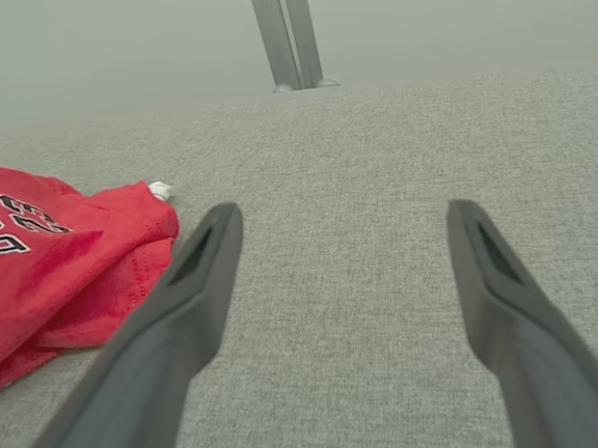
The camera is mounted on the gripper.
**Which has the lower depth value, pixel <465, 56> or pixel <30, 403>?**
pixel <30, 403>

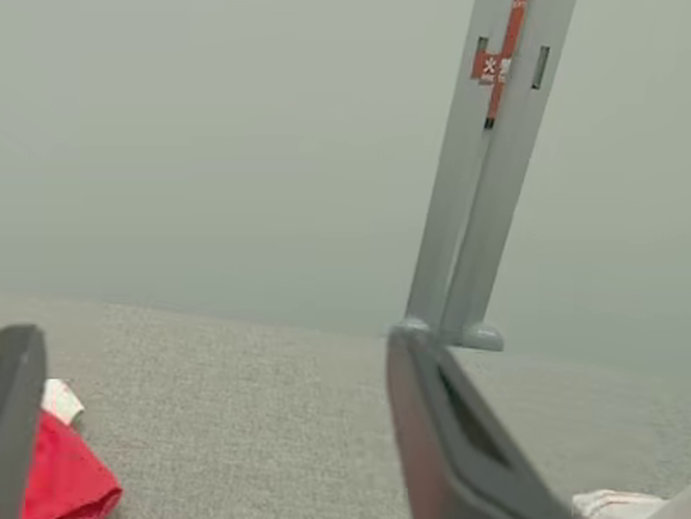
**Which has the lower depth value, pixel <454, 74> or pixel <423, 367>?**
pixel <423, 367>

